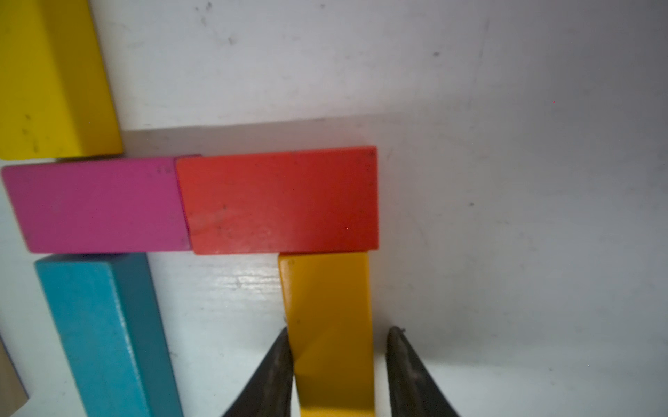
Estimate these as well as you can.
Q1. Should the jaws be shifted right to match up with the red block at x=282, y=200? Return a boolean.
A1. False

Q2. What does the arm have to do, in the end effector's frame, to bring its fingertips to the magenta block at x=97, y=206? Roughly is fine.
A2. Measured from the fingertips in the gripper's own frame, the magenta block at x=97, y=206 lies 8 centimetres left, 5 centimetres up and 1 centimetre forward.

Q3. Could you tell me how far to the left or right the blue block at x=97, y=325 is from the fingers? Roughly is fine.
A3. Compared with the fingertips, the blue block at x=97, y=325 sits off to the side by 10 centimetres left.

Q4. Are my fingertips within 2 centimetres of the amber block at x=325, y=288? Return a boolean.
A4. False

